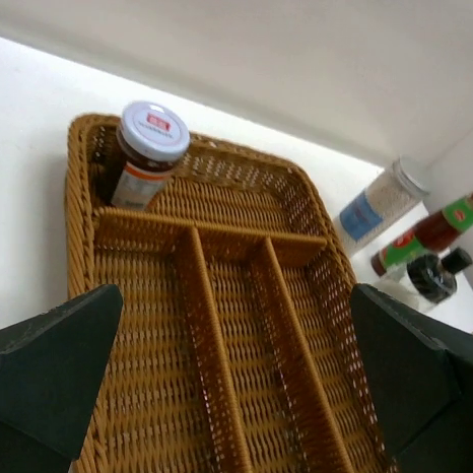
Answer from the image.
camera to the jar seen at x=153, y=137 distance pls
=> 13.3in
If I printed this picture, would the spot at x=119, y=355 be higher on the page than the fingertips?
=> no
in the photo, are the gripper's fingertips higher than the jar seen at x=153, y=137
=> no
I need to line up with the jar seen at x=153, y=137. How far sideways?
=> left: 2.9in
